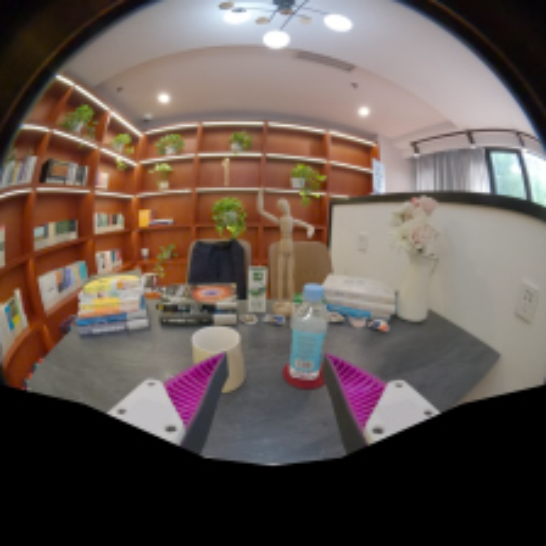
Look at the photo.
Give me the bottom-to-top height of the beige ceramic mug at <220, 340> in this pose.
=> ~8.4 centimeters
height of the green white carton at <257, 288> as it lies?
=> ~13.0 centimeters
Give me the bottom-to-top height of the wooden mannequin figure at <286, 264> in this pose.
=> ~29.3 centimeters
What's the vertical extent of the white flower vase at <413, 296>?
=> ~18.7 centimeters
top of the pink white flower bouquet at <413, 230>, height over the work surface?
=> ~36.3 centimeters
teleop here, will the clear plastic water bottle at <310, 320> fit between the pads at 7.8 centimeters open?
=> yes
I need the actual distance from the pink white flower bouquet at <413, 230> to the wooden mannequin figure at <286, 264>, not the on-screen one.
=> ~37.3 centimeters
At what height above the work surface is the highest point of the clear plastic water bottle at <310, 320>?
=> ~16.2 centimeters
